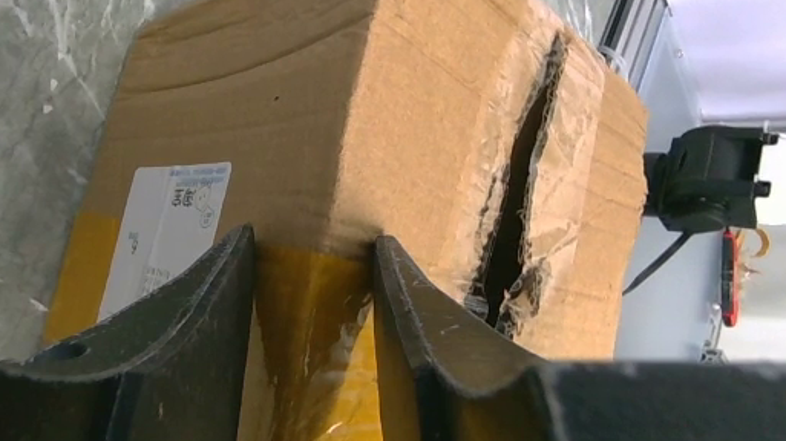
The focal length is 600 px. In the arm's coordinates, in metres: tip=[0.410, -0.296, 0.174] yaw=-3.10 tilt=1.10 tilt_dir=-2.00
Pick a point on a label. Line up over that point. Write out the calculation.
Label: pixel (172, 216)
Spot straight below the gripper: (314, 244)
Gap right in the picture: about -0.009 m
Gap up in the picture: about 0.004 m
Picture right, in the arm's axes = (cos(yaw), sin(yaw)) = (cos(-3.10), sin(-3.10)) = (-0.999, -0.042)
Picture up, in the arm's axes = (-sin(yaw), cos(yaw)) = (0.042, -0.999)
Move = gap right * picture right + gap up * picture up = -0.009 * (-0.999, -0.042) + 0.004 * (0.042, -0.999) = (0.009, -0.004) m
Goal = tip + move = (0.410, -0.296) + (0.009, -0.004) = (0.419, -0.300) m
Length of the move = sqrt(0.009^2 + (-0.004)^2) = 0.010 m
Lined up already (within 0.02 m)? 0.010 < 0.02, so yes
